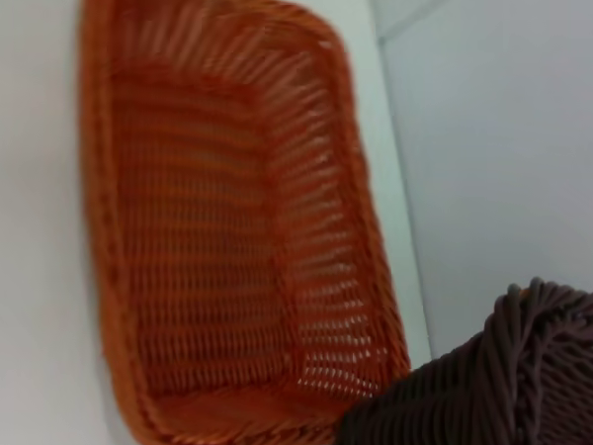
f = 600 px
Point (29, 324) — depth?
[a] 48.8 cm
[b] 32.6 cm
[b]
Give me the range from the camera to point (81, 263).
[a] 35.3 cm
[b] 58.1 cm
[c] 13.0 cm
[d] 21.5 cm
[a]
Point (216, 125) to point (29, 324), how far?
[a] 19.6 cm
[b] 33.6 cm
[a]
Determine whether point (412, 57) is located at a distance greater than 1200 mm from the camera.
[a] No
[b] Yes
[a]
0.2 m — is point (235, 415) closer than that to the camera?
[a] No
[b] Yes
[a]
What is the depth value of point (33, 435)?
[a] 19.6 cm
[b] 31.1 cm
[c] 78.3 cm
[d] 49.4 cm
[b]
